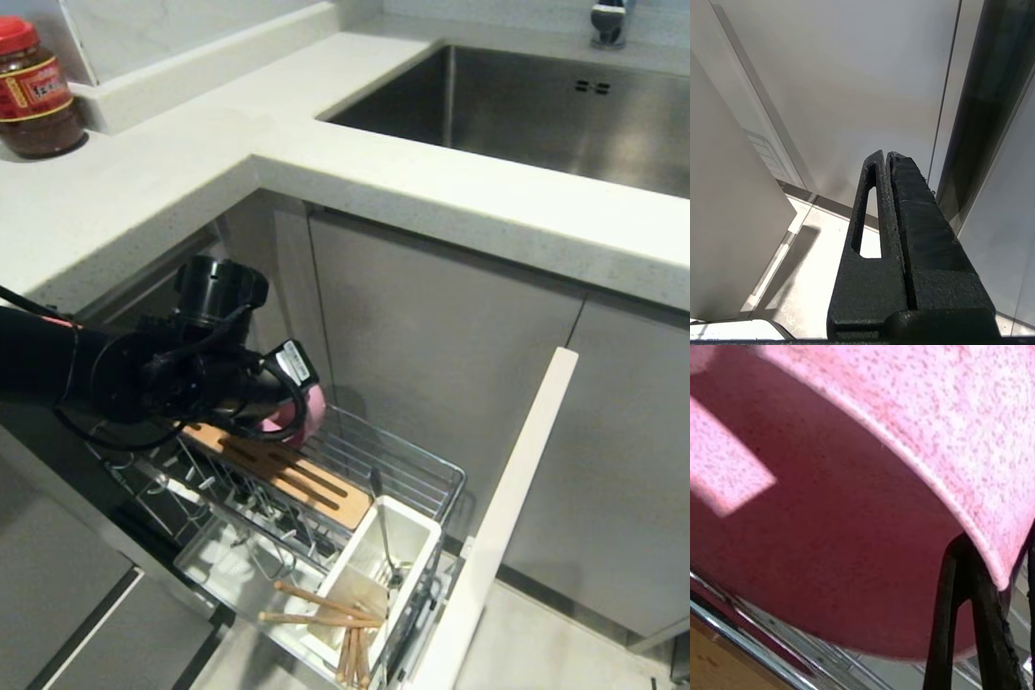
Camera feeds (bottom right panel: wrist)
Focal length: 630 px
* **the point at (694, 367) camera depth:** 0.16 m
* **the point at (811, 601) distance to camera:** 0.18 m
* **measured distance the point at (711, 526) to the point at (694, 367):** 0.04 m
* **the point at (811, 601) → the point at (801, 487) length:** 0.03 m
